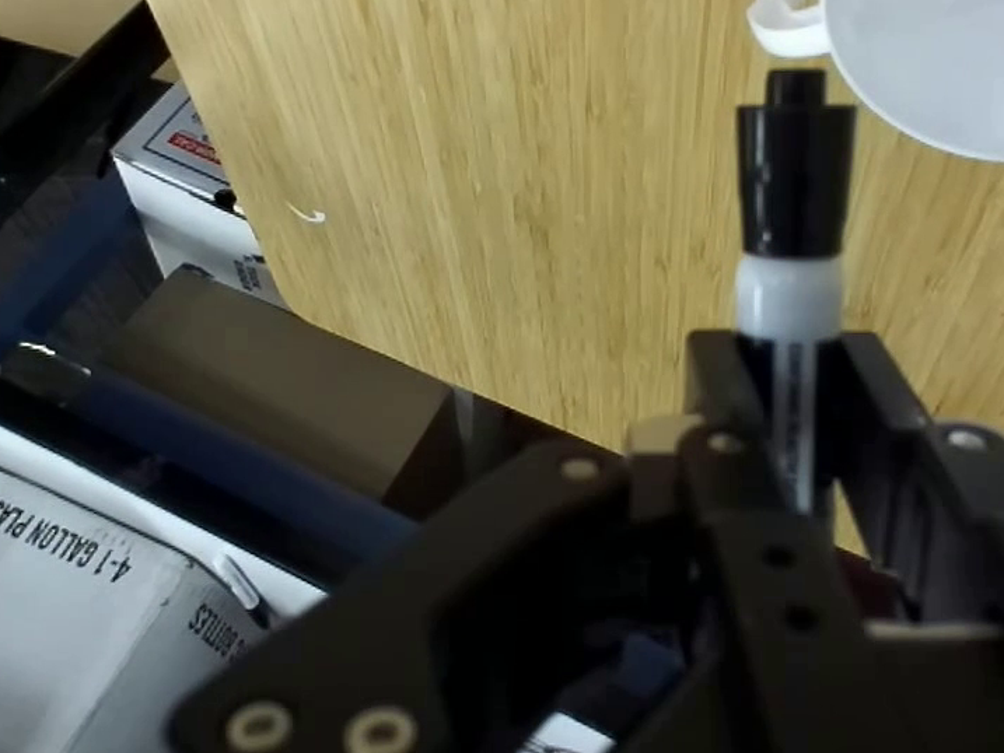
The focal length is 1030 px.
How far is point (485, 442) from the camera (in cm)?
92.6
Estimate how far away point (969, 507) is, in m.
0.113
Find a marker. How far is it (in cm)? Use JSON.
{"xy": [796, 133], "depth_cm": 15.0}
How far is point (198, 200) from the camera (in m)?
0.775
